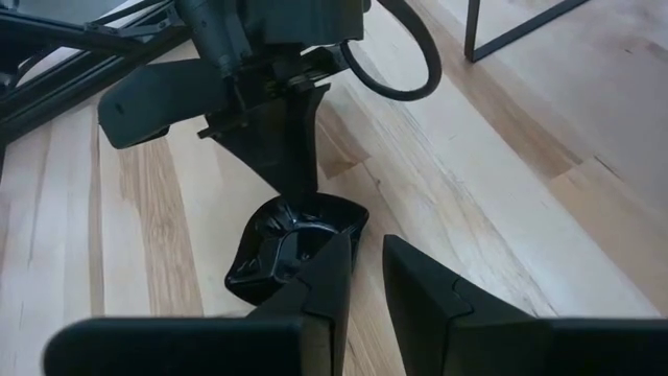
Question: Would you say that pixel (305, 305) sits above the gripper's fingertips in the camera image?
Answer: no

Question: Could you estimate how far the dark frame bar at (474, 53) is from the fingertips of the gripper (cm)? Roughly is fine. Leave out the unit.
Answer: 25

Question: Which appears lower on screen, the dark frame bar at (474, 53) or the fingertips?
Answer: the fingertips

